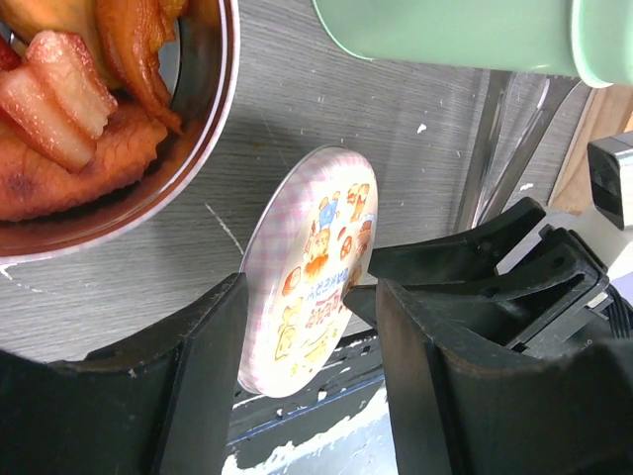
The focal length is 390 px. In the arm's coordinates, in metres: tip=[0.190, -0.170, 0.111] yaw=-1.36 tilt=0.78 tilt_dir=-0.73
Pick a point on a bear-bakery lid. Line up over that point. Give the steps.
Bear-bakery lid: at (311, 244)
Spot straight below the gripper: (292, 269)
Error right in the picture: about 0.014 m
Error up in the picture: about 0.005 m
Picture right, in the arm's axes = (cos(yaw), sin(yaw)) = (cos(-1.36), sin(-1.36)) = (0.209, -0.978)
Picture up, in the arm's axes = (-sin(yaw), cos(yaw)) = (0.978, 0.209)
Move = error right * picture right + error up * picture up = 0.014 * (0.209, -0.978) + 0.005 * (0.978, 0.209) = (0.008, -0.013) m
Goal = tip + move = (0.190, -0.170) + (0.008, -0.013) = (0.198, -0.183) m
Distance to move = sqrt(0.008^2 + (-0.013)^2) = 0.015 m
Lined up already (within 0.02 m)? 0.015 < 0.02, so yes
